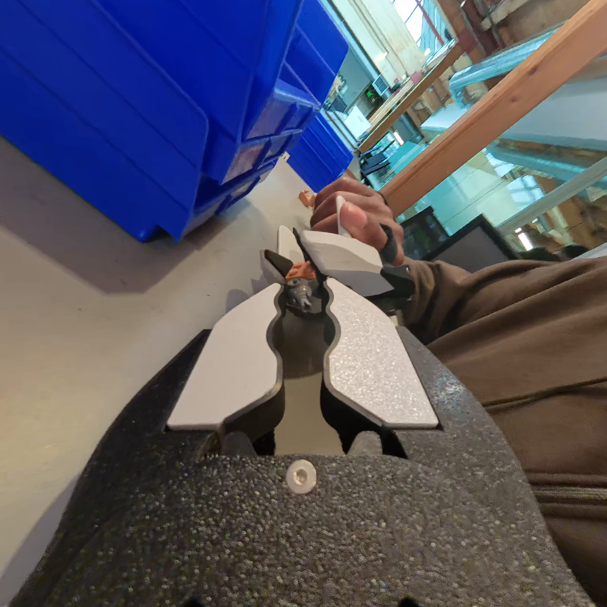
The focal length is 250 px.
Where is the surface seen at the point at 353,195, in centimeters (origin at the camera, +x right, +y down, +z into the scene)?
(4.2, -9.0, 21.1)

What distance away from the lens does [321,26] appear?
237mm

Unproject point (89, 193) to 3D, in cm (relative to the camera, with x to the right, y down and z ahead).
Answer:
(-13.3, -6.8, 15.8)

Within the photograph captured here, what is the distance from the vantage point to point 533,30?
3.599m

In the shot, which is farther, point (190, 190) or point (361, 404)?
point (190, 190)

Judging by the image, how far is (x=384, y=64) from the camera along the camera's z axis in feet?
16.354

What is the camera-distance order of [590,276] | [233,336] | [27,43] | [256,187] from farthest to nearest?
1. [256,187]
2. [590,276]
3. [27,43]
4. [233,336]

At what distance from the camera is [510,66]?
3.040m

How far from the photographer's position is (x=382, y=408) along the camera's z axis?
0.067m

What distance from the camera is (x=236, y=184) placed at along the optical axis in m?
0.211

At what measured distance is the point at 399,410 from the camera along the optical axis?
66 mm

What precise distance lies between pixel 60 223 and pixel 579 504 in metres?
0.357

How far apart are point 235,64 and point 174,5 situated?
0.028m

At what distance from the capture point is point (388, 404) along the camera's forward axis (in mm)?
68

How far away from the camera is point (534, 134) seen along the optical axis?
3247mm

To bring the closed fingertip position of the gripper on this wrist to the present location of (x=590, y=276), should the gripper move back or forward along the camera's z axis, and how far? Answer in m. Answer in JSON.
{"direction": "forward", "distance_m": 0.103}

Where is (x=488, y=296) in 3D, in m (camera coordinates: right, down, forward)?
(0.240, -0.009, 0.330)

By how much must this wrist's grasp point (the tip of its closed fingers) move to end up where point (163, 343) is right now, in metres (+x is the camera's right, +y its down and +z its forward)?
(-0.083, 0.033, 0.008)

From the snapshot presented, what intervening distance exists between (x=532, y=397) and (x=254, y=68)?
29.8 cm

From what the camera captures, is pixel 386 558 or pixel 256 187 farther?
pixel 256 187

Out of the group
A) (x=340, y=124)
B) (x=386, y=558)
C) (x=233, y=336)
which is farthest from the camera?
(x=340, y=124)

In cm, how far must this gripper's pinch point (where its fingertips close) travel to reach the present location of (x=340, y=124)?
531.5

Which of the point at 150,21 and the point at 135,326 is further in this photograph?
the point at 135,326

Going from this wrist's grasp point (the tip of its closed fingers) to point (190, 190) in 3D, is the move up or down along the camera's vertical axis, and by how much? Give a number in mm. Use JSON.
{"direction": "up", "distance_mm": 53}

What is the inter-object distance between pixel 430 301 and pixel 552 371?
0.578 ft

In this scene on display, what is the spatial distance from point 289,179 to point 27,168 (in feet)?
1.306

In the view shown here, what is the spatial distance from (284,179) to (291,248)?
342 mm
